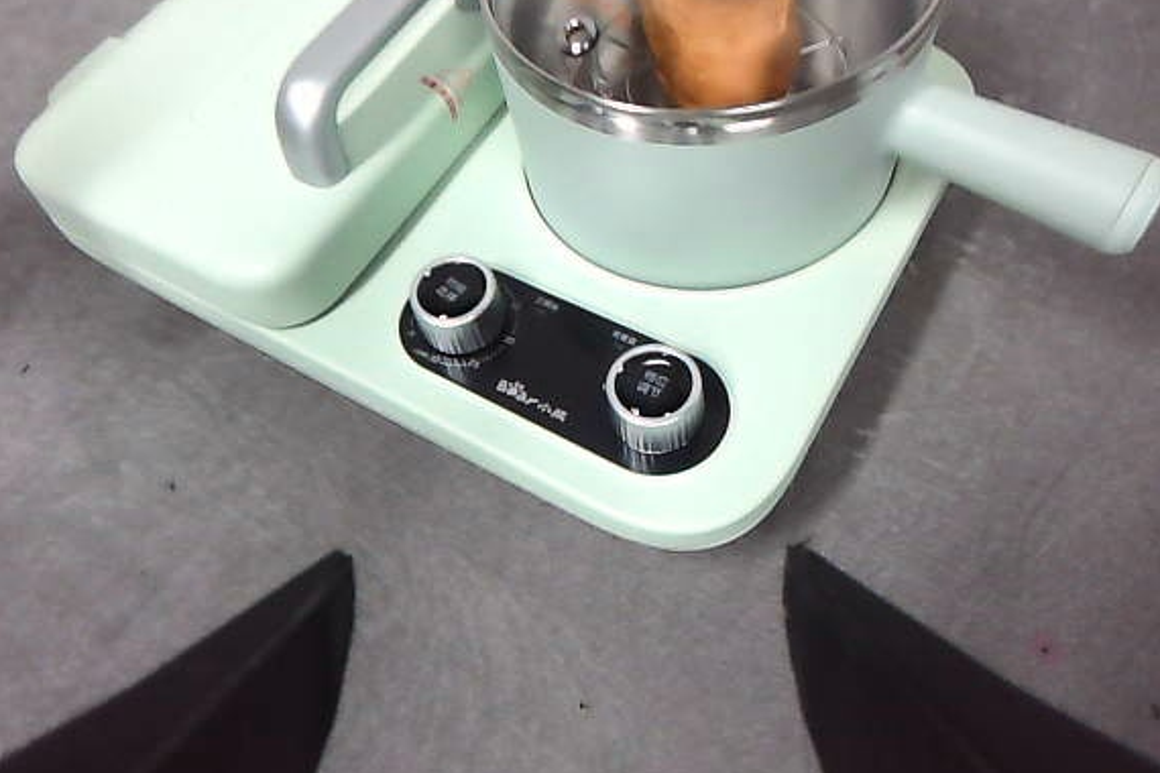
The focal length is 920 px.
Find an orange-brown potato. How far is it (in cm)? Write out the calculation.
Pixel: (721, 25)
Opposite edges: (646, 28), (799, 25)
Apparent size = sqrt((799 - 646)^2 + (28 - 25)^2) = 153 px
Real size ≈ 5.2 cm
Distance from the camera = focal length * real size / apparent size = 920 * 5.2 / 153 = 31.3 cm
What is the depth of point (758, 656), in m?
0.33
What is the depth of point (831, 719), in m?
0.10
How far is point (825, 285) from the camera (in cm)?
34.4
